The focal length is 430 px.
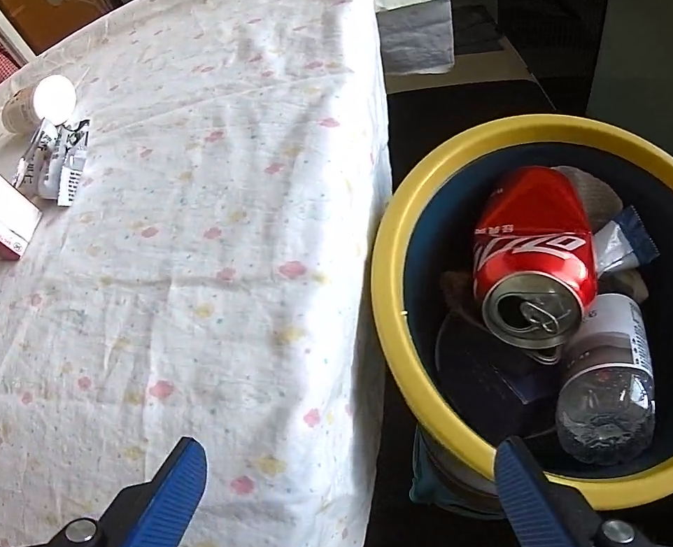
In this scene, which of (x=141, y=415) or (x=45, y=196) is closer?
(x=141, y=415)

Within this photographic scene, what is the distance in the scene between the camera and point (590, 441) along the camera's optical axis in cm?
19.1

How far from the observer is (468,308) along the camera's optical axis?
0.786 feet

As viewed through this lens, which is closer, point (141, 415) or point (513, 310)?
point (141, 415)

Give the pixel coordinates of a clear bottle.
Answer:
[608, 392]

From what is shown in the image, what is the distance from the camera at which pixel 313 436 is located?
0.478 feet

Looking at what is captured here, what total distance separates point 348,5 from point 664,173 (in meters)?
0.243

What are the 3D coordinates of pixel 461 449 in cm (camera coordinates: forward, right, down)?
(16.6, 5.3, 7.3)

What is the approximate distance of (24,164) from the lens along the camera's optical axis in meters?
0.255

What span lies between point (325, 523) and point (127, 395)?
10.1cm

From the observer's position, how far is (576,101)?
0.868 meters

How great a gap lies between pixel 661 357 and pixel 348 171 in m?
0.236

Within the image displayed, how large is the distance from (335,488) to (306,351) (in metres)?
0.059

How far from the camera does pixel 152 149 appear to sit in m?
0.243

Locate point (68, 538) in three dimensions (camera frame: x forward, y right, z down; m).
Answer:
(0.059, -0.053, 0.048)

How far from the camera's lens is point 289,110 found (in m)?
0.225

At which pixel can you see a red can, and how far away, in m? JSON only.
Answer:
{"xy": [534, 252], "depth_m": 0.196}

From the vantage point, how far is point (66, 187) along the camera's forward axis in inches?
9.23

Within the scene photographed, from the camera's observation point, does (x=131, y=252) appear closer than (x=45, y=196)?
Yes
